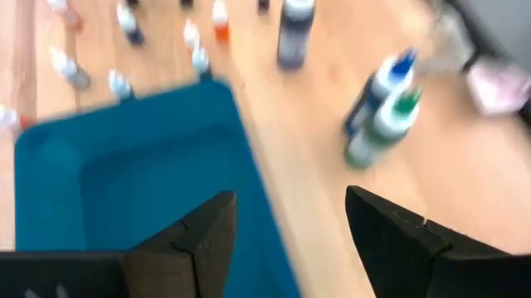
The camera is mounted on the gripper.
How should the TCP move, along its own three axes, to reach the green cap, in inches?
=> 3.8 right, 0.7 up and 4.2 forward
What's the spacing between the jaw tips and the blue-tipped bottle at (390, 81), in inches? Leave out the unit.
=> 6.4
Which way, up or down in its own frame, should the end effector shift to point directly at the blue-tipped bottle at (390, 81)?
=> up
